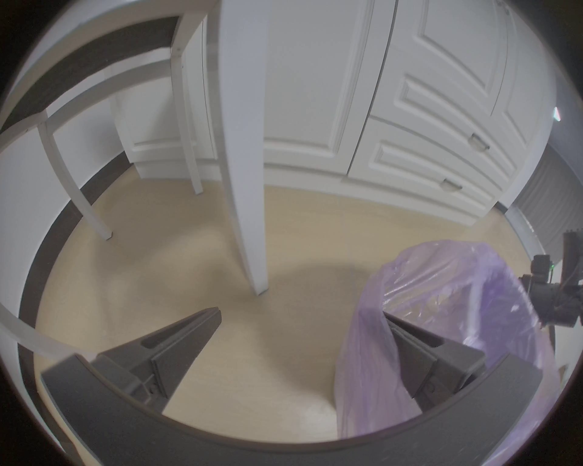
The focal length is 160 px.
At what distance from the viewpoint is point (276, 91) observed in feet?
0.917

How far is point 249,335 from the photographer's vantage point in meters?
0.231

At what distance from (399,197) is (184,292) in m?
0.673

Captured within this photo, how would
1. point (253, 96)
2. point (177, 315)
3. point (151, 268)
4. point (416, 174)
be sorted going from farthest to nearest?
point (416, 174)
point (151, 268)
point (177, 315)
point (253, 96)

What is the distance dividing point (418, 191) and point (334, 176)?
309mm

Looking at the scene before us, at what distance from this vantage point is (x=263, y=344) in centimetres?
22.5

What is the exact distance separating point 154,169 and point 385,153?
784 mm

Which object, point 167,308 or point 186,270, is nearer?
point 167,308

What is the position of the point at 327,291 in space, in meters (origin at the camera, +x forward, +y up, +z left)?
(0.298, -0.116, -0.072)

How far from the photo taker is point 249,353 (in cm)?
21.2

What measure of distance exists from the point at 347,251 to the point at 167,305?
0.405 metres

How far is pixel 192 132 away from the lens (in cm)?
35.3

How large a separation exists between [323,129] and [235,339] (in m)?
0.484

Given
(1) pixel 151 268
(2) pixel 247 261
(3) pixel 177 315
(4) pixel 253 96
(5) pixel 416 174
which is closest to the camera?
(4) pixel 253 96

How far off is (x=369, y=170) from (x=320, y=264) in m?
0.311

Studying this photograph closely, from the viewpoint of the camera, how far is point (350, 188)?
48.3 centimetres

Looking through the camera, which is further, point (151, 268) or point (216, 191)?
point (216, 191)

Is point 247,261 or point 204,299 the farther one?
point 204,299

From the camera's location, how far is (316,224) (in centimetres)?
41.4

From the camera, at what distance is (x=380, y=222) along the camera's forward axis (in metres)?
0.450

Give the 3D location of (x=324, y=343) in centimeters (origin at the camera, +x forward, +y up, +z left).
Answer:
(23.5, -19.0, -5.8)

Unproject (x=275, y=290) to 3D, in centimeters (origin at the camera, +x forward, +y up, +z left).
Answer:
(28.9, -10.9, 2.9)

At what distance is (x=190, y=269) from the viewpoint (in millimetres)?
290
